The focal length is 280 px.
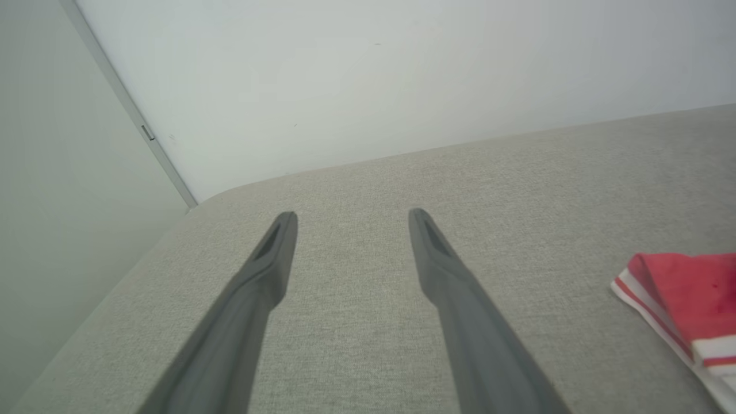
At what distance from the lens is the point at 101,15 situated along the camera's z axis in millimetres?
524

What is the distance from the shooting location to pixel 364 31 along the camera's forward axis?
0.52 metres

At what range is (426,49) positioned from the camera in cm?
53.1

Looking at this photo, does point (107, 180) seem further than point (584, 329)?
Yes

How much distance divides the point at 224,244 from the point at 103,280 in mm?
383

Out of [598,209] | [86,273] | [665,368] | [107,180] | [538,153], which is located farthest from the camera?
[107,180]

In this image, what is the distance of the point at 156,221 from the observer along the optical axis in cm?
64.8

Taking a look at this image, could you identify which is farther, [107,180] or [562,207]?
[107,180]

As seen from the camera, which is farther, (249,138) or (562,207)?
(249,138)

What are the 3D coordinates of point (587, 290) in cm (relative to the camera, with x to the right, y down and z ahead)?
(15.2, 6.3, 19.0)

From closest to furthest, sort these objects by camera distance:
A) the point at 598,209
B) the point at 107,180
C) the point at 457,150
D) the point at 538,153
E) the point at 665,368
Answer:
the point at 665,368 → the point at 598,209 → the point at 538,153 → the point at 457,150 → the point at 107,180

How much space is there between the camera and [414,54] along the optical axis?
1.766 ft

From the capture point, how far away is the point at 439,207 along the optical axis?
0.984ft

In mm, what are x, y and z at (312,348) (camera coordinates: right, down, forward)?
(-40, 108, 201)

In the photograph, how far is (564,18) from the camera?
48.5cm

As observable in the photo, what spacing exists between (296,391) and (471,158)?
0.34m

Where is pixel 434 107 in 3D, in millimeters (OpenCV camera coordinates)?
(138, -190, 589)

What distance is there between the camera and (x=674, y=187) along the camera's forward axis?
9.72 inches

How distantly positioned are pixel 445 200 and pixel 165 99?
0.66 m

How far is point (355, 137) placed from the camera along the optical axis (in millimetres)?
639

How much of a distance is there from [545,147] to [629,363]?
11.20 inches

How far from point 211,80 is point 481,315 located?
69.6cm

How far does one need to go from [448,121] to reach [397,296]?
1.557ft
